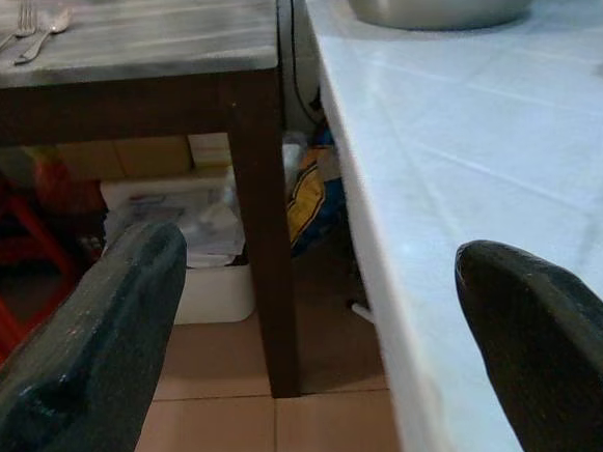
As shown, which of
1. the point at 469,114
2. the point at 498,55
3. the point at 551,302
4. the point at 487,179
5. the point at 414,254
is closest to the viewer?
the point at 551,302

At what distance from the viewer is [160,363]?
0.09m

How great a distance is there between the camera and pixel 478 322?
0.302ft

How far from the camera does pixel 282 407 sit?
0.89 meters

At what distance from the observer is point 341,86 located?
1.092 feet

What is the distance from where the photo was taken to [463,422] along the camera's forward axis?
0.12 meters

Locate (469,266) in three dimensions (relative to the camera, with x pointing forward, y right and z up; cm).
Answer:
(9.6, 3.8, -0.9)

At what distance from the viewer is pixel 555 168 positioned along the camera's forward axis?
8.82 inches

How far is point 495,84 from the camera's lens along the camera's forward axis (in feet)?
1.05

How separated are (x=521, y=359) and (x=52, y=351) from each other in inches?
3.05

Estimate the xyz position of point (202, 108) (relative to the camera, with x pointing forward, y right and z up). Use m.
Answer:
(0.464, -0.109, 0.130)

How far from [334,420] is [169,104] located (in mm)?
699

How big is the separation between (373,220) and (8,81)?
0.43 meters

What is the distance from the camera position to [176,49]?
1.450 ft

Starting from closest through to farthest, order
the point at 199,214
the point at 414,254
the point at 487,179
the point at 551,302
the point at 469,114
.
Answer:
the point at 551,302
the point at 414,254
the point at 487,179
the point at 469,114
the point at 199,214

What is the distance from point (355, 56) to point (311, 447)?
73.2 cm

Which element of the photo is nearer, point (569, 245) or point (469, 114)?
point (569, 245)

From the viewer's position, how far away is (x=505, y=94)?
305 millimetres

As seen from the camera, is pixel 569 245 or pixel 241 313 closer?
pixel 569 245

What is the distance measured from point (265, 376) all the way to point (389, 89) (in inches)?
30.55

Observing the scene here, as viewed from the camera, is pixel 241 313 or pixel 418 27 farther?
pixel 241 313

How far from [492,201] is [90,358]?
0.627ft

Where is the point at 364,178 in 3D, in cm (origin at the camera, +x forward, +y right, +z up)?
(22.3, 3.3, 2.5)
